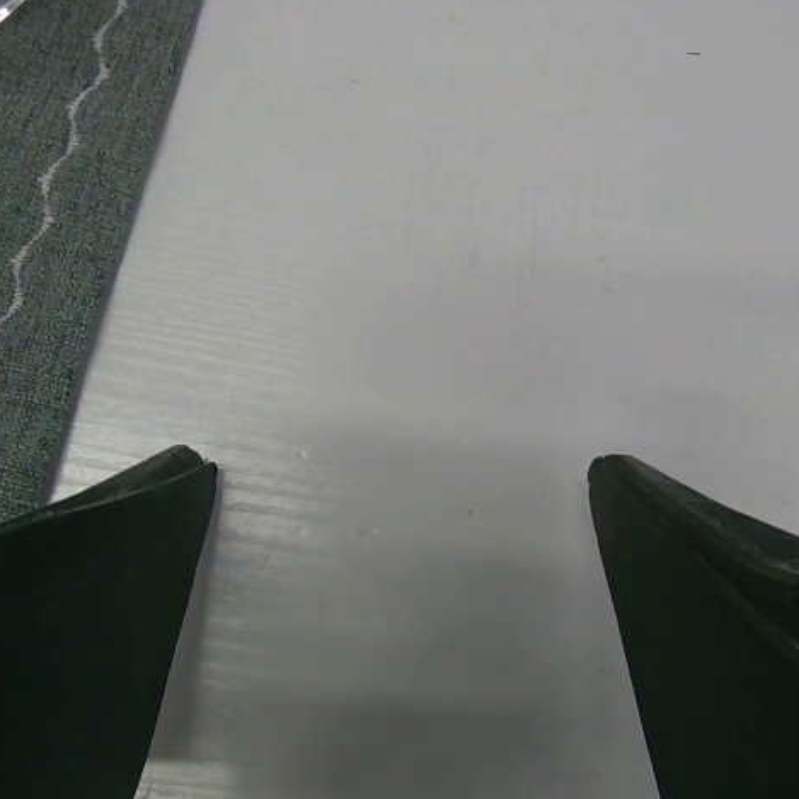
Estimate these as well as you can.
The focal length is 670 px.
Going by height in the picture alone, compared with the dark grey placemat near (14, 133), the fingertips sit lower.
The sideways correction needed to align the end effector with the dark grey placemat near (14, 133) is 10 cm left.
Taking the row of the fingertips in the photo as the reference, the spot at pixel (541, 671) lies below it.
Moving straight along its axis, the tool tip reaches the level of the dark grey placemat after 8 cm.
